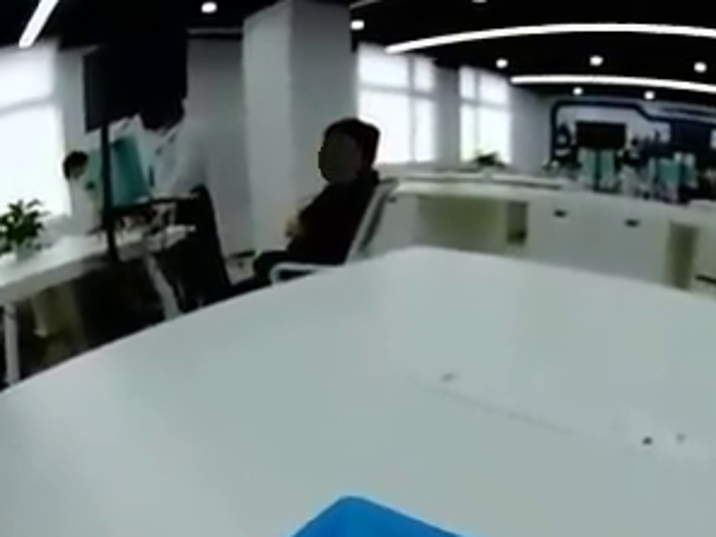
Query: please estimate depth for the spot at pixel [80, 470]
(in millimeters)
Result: About 366 millimeters.
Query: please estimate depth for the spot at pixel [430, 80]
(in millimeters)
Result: About 5851 millimeters.
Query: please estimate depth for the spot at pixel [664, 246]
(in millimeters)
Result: About 2087 millimeters.
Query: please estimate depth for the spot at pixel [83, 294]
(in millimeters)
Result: About 2315 millimeters.
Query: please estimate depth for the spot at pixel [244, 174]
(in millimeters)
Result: About 4715 millimeters.
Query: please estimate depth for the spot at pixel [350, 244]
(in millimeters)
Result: About 1927 millimeters.
